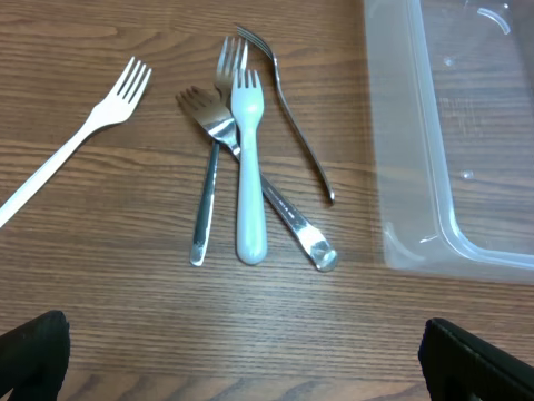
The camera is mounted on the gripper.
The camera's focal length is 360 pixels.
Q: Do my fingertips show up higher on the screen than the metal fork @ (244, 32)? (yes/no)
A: No.
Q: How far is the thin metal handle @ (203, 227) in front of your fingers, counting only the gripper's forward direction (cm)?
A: The thin metal handle @ (203, 227): 16.1 cm.
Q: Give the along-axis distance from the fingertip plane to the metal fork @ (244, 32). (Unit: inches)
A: 11.7 in from the fingertips.
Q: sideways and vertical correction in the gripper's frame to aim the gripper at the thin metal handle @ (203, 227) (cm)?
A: Go 3.2 cm to the left and 6.3 cm down.
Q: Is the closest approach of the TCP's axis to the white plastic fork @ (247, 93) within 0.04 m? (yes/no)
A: Yes
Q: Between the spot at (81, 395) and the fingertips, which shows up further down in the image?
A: The spot at (81, 395) is further down in the image.
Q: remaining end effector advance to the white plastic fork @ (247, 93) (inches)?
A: 8.8 in.
